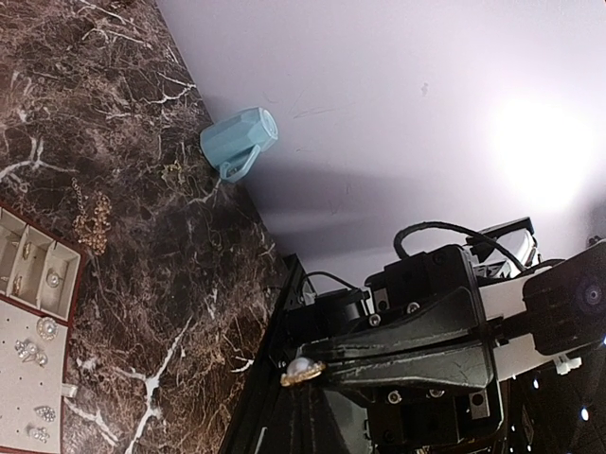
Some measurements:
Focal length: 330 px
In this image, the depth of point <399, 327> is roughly 10.5 cm.
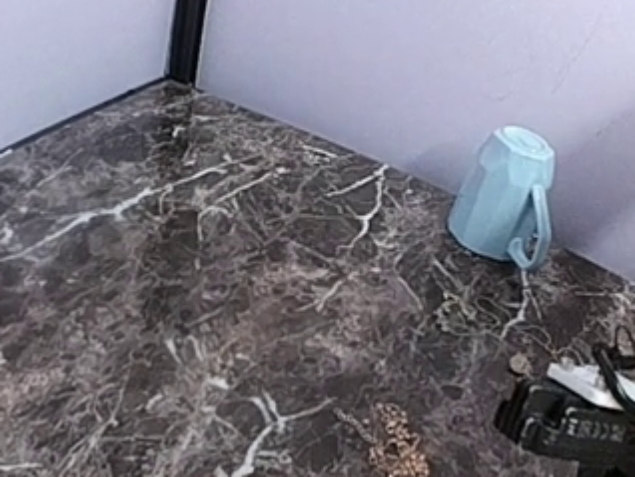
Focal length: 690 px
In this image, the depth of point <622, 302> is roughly 64.1 cm.
